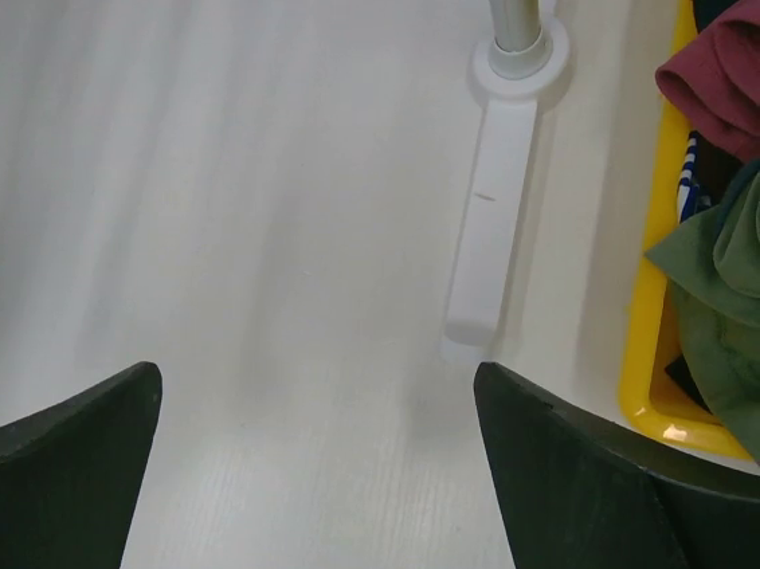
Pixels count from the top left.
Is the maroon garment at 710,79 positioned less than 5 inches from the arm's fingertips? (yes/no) no
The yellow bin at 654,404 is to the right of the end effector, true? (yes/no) yes
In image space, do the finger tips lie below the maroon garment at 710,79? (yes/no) yes
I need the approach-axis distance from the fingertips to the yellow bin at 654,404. 1.3 inches
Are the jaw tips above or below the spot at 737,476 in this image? above
